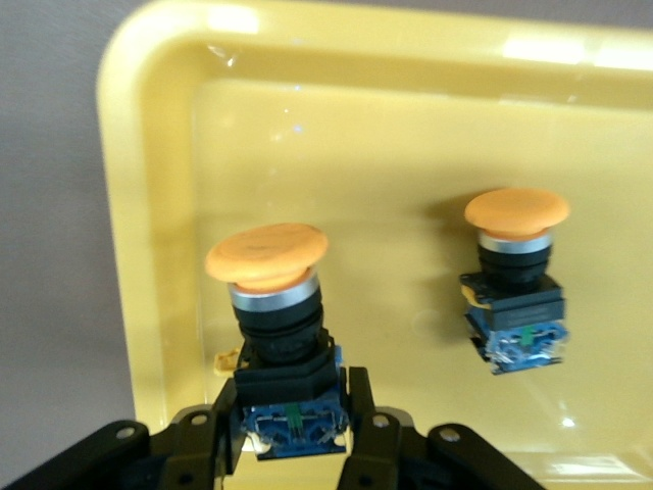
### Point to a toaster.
No toaster in view

